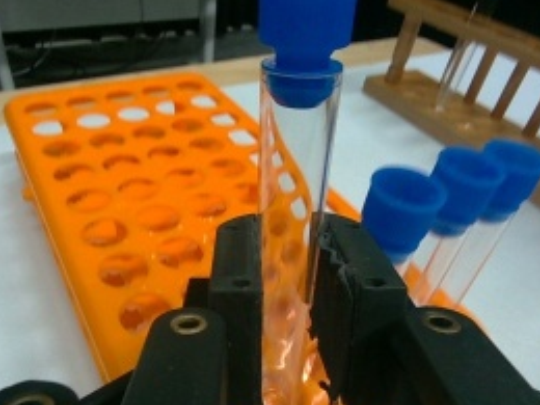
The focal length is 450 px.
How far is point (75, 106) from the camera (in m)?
0.26
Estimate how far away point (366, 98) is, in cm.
41.6
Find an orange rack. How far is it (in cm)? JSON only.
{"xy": [136, 148], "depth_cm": 22.6}
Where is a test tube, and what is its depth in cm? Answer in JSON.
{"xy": [524, 163], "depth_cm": 11.8}
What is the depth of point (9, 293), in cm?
21.2
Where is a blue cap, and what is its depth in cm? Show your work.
Position in the image: (406, 200)
Edges: (368, 195), (426, 228)
Size in pixels = sqrt((426 - 368)^2 + (228 - 195)^2) = 67 px
Actual size ≈ 1.4 cm
Distance from the camera = focal length * actual size / size in pixels = 450 * 1.4 / 67 = 9.4 cm
